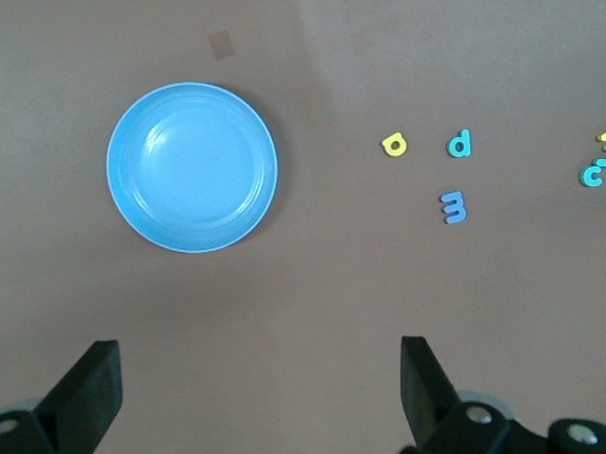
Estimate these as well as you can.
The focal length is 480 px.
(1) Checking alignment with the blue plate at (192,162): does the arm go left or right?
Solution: I'd say left.
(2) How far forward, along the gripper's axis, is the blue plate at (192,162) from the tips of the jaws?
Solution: 40.5 cm from the fingertips.
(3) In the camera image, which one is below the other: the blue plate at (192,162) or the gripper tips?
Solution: The gripper tips appear below the blue plate at (192,162) in the camera image.
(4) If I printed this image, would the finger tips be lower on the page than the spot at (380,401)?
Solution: No.
